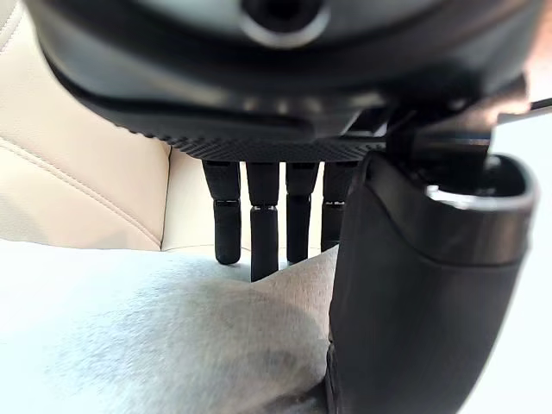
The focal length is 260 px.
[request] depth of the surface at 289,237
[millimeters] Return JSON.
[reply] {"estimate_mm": 155}
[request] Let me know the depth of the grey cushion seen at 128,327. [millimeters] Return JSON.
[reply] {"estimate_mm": 88}
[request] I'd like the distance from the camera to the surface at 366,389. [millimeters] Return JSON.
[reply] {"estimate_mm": 61}
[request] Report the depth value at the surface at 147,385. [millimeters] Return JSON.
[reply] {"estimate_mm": 74}
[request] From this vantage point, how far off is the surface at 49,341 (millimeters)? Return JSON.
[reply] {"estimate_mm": 81}
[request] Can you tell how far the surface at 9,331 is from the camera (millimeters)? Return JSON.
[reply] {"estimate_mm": 81}
